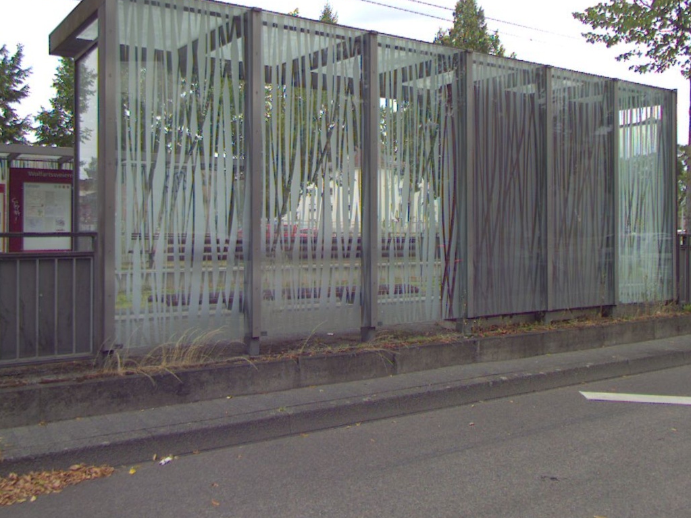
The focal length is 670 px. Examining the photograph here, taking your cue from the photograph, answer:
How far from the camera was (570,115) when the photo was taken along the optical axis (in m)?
7.88

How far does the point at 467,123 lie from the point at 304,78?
76.4 inches

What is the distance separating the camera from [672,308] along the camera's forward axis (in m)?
8.84

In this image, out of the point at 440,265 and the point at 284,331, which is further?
the point at 440,265

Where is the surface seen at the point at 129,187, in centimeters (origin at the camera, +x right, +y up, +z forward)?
(-157, 50, 467)

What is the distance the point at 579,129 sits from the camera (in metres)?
7.91

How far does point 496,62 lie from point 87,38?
4232 millimetres

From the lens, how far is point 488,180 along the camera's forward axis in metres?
7.08

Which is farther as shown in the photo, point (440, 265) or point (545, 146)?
point (545, 146)

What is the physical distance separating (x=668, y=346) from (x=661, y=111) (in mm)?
3038

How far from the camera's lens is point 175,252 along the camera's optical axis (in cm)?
511

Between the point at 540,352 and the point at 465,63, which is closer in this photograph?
the point at 465,63

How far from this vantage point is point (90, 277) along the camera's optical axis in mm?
4542

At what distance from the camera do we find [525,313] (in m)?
7.54

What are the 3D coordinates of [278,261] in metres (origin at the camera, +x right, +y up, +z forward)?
(-0.57, -0.02, 5.52)

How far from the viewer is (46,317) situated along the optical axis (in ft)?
14.3

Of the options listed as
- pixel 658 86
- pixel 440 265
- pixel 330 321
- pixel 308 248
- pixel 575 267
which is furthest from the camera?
pixel 658 86

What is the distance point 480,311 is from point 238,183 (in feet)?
10.2

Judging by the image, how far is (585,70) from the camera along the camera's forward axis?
7819mm

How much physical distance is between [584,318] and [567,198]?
4.26 ft

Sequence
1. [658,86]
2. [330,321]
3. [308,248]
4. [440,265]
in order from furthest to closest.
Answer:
[658,86], [440,265], [330,321], [308,248]

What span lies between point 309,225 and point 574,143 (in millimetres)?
3745

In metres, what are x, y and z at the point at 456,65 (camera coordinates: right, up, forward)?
(1.08, 1.83, 6.62)
